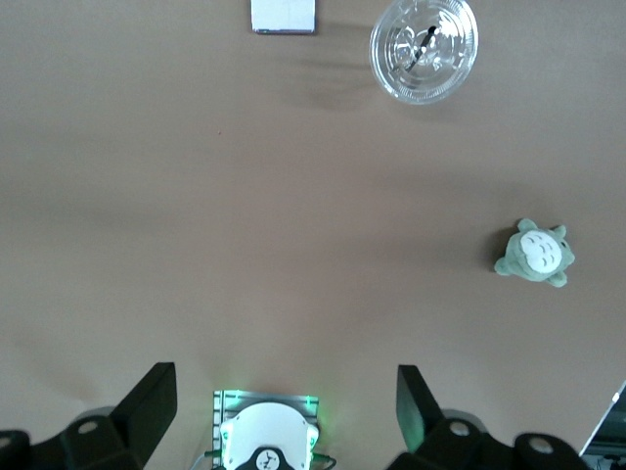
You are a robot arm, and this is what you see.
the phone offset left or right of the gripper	left 0.034 m
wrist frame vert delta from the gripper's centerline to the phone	up 0.287 m
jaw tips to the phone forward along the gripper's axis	0.321 m
